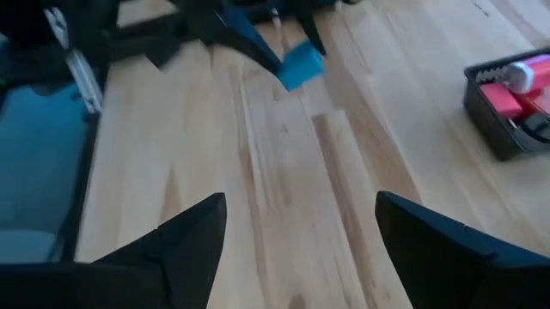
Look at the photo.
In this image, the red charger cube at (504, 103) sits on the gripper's right.
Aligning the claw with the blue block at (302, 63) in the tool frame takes 0.6 cm to the right and 4.8 cm up.
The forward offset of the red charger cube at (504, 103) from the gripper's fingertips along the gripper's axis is 20.4 cm.
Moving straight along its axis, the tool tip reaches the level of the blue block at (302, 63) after 13.3 cm.
